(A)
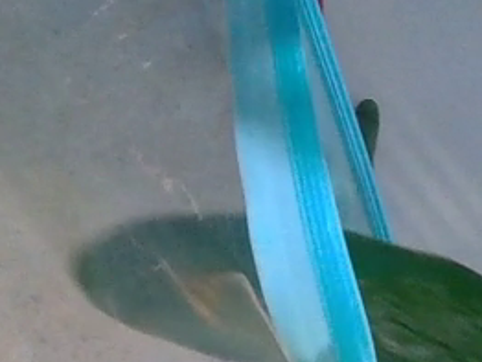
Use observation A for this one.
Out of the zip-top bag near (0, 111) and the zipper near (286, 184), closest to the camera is the zipper.
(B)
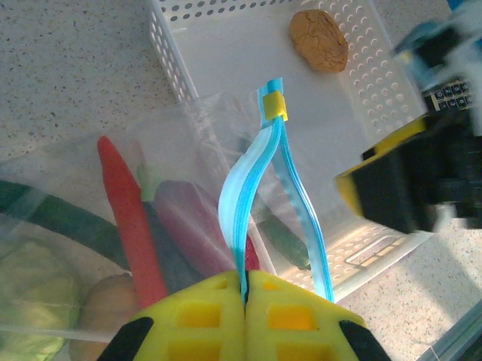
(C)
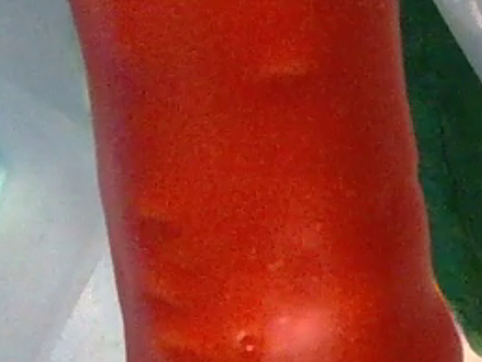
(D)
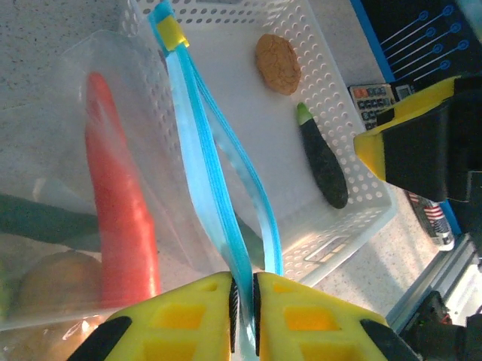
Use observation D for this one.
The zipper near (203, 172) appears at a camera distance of 0.091 meters.
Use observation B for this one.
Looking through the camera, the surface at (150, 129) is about 0.311 meters away.
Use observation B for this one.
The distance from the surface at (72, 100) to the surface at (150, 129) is 0.080 meters.
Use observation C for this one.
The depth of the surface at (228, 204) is 0.067 meters.
